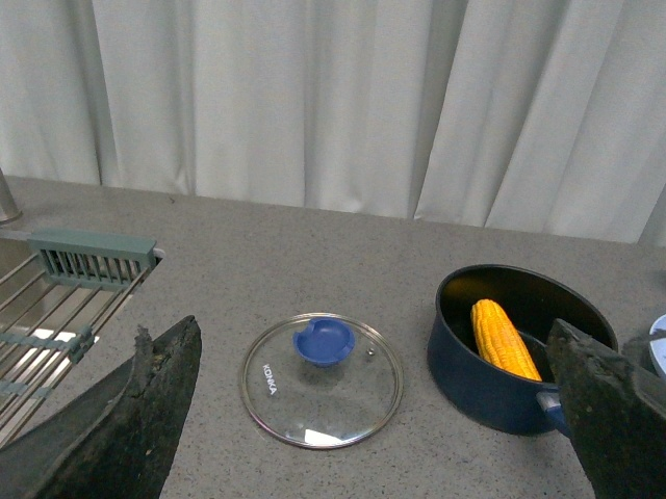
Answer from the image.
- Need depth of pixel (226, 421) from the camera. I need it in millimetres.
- 388 mm
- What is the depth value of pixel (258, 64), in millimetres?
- 622 mm
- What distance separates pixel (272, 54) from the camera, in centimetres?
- 61.1 cm
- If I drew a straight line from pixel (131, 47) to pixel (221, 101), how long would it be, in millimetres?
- 149 mm
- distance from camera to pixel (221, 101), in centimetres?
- 66.4 cm
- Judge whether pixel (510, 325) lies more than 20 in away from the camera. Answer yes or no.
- no
